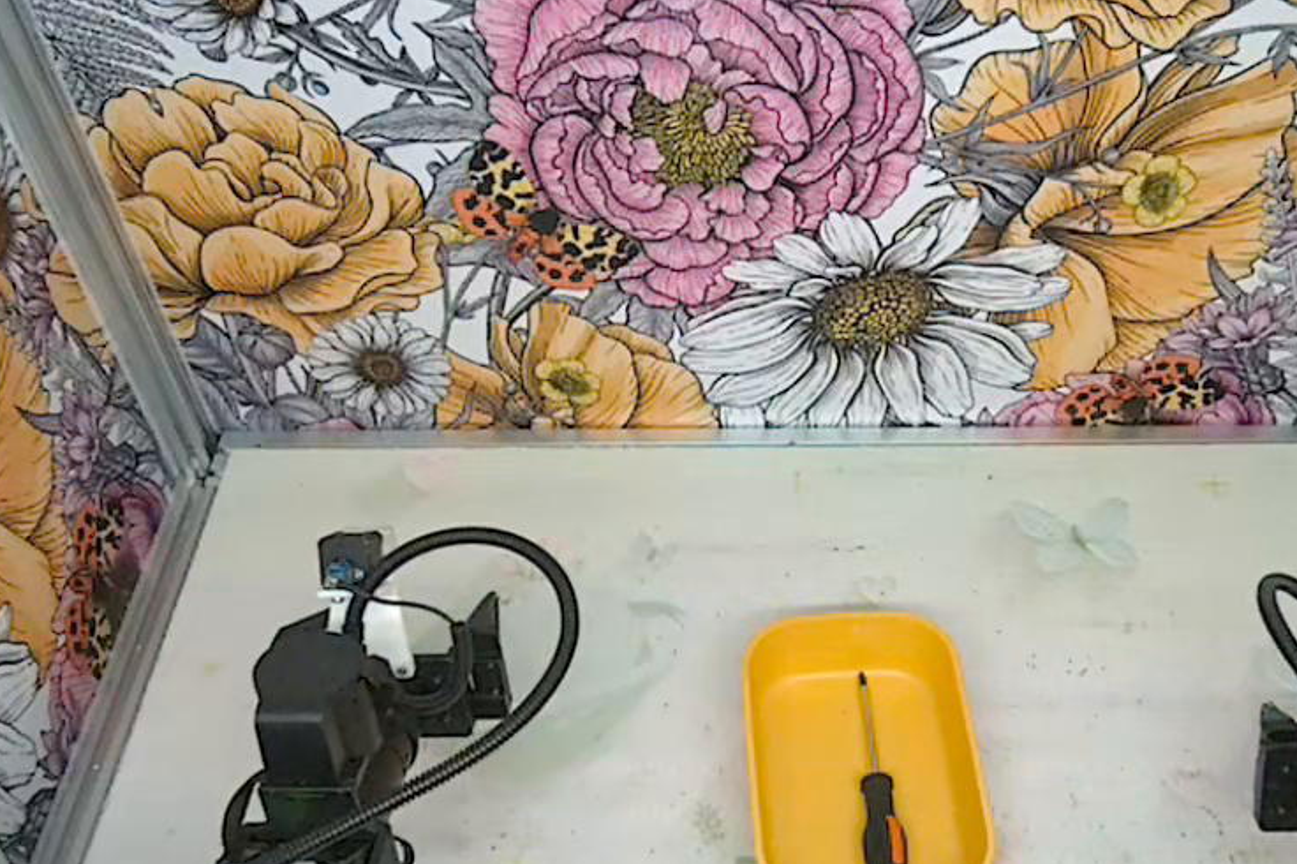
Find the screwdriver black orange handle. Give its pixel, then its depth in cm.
(885, 861), 93.0 cm
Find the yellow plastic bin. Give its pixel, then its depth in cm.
(813, 739), 104.4 cm
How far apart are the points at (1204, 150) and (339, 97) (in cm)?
66.7
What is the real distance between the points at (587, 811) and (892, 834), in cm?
22.9
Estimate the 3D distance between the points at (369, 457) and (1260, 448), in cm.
83.8
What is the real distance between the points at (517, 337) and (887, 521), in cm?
36.9
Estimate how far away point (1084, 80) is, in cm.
101.1
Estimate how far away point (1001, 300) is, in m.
1.17
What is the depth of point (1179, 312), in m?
1.18
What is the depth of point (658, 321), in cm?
117.9
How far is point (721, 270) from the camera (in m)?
1.14
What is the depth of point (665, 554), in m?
1.16
